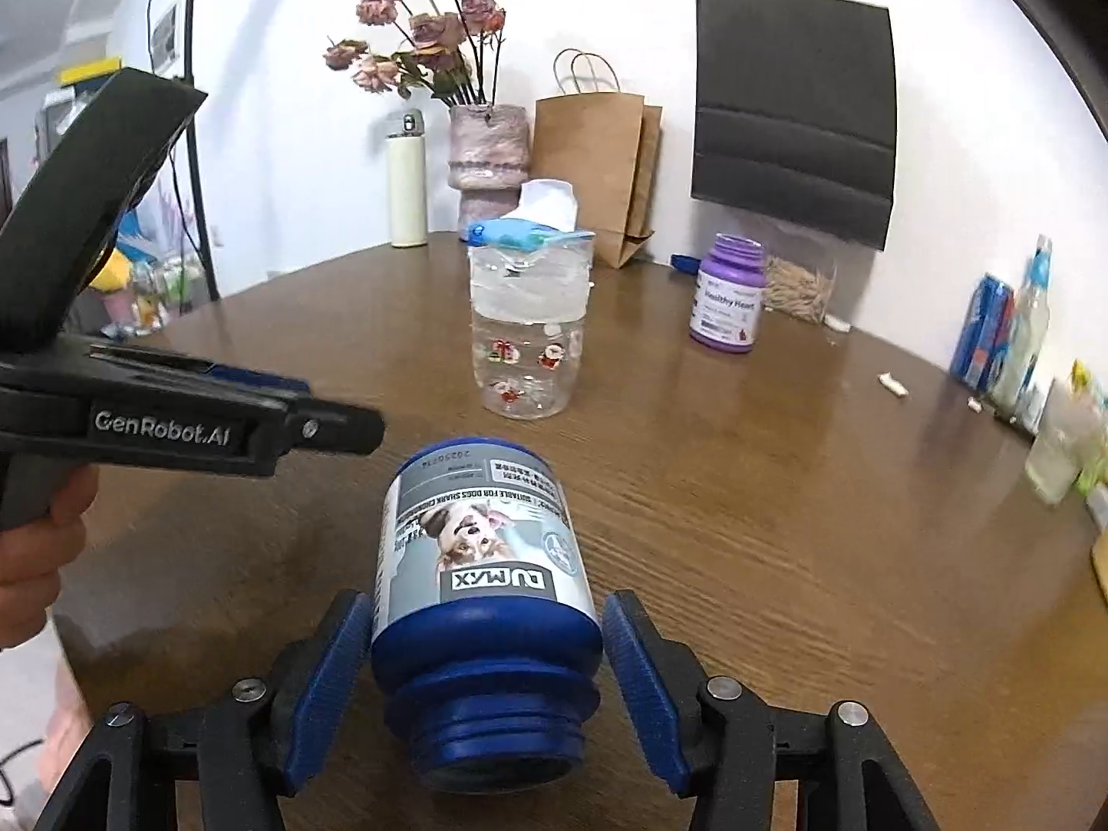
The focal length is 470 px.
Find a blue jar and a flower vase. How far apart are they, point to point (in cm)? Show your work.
Blue jar: at (487, 631), depth ≈ 9.4 cm
Flower vase: at (487, 164), depth ≈ 60.7 cm
Difference across the image ≈ 50.3 cm
Depth difference = 60.7 - 9.4 = 51.3 cm
Straight-line distance = √(difference across the image² + depth difference²) = √(50.3² + 51.3²) = 71.8 cm
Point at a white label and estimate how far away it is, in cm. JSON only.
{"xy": [726, 310], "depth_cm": 34.6}
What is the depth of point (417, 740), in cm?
9.1
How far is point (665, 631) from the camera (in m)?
0.162
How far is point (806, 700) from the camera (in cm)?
13.1
